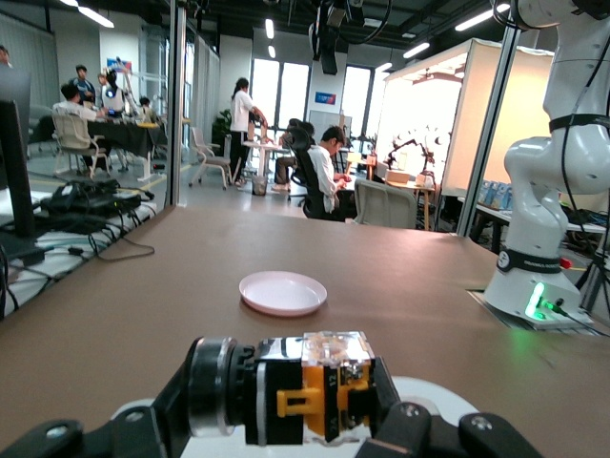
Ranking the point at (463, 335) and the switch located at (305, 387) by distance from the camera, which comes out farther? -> the point at (463, 335)
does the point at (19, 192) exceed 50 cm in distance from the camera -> yes
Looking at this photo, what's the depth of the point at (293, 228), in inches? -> about 54.4 in
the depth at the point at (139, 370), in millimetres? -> about 519 mm
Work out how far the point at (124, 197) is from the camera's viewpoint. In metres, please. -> about 1.295 m
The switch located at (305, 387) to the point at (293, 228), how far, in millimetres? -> about 1261 mm
